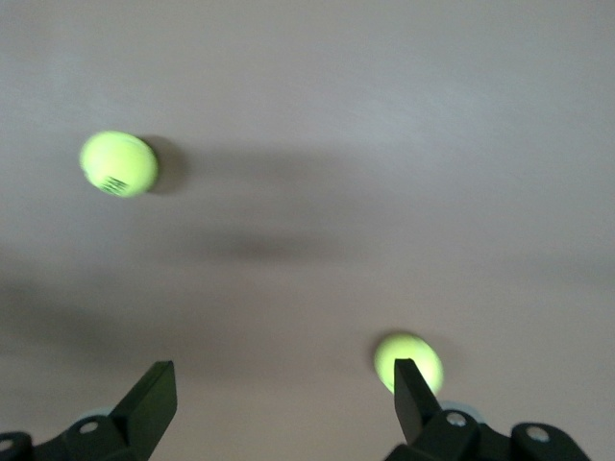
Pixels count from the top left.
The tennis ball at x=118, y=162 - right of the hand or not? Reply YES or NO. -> NO.
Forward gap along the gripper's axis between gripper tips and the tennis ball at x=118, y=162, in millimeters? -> 224
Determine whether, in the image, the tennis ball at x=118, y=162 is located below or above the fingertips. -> Above.
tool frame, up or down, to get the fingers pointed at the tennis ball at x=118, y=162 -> up
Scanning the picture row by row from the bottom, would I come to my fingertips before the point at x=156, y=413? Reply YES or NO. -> NO.
